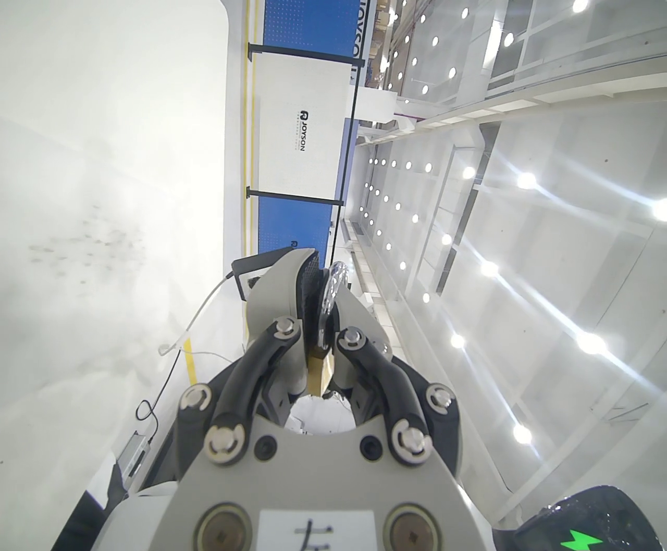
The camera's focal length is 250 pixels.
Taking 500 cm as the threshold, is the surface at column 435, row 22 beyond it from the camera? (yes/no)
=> yes
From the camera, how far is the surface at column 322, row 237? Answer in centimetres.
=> 328.0 cm or so.
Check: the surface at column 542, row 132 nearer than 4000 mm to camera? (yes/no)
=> no
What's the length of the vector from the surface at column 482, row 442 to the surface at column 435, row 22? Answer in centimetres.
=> Looks like 1450.5 cm.
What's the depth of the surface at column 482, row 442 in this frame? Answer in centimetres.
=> 668.5 cm, roughly.
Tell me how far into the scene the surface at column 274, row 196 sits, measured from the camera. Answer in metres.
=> Close to 3.056 m.
